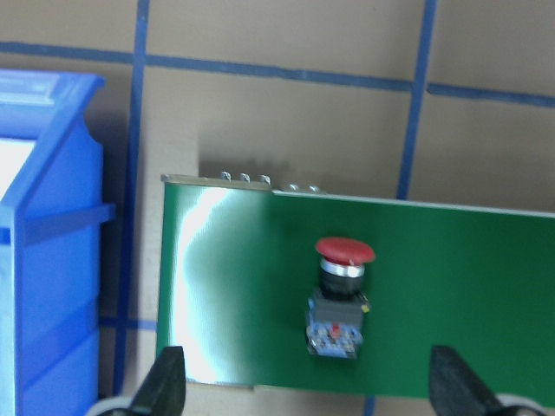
[request] Camera distance of the surface at (x=423, y=312)?
[reply] 11.8 inches
[request] Tell me if the surface at (x=218, y=182) is beyond 20 inches from the camera.
[reply] No
[request] closer to camera: the surface at (x=512, y=70) or the surface at (x=356, y=256)?
[reply] The surface at (x=356, y=256)
[request] Let me know the depth of the surface at (x=297, y=312).
[reply] 11.8 inches
[request] For the log: distance between the surface at (x=218, y=182) and the surface at (x=299, y=149)?
[reply] 3.6 inches
[request] Along the viewing direction, how far away is the surface at (x=299, y=149)?
[reply] 13.7 inches
[request] Based on this photo, what's the distance between the surface at (x=356, y=256) and the surface at (x=81, y=334)?
[reply] 9.2 inches
[request] Estimate the camera's range to the surface at (x=81, y=334).
[reply] 13.0 inches
